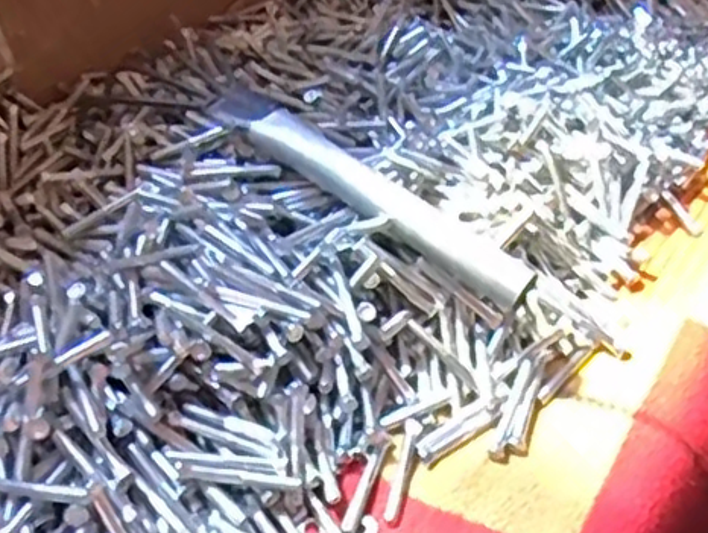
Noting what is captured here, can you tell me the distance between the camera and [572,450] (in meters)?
0.432

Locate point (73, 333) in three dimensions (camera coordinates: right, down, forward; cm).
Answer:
(-14.0, 3.3, 43.4)

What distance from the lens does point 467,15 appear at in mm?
794

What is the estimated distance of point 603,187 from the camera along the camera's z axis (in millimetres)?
563

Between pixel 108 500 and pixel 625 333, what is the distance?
0.961ft

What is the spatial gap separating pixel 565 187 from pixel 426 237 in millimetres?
141

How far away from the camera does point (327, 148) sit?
49.1cm

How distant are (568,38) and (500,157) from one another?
0.676 feet

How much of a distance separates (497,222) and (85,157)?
0.268 metres

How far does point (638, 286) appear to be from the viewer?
525 mm

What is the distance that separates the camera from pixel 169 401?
44.1 cm

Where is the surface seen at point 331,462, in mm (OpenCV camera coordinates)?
(-11, 99, 433)

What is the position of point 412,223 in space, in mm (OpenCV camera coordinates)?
(32, -23, 466)

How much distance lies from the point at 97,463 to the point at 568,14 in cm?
53.1

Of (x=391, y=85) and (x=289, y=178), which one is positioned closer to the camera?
(x=289, y=178)

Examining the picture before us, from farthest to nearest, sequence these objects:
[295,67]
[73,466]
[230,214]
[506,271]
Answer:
[295,67] > [230,214] > [506,271] > [73,466]

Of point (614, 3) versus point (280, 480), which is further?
point (614, 3)

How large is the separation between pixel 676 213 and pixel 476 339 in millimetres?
188

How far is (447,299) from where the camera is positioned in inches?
18.84

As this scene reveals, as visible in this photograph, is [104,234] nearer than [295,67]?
Yes

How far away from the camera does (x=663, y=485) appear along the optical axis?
1.375 feet

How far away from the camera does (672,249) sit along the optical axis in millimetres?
554

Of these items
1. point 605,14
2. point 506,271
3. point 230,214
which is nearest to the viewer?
point 506,271
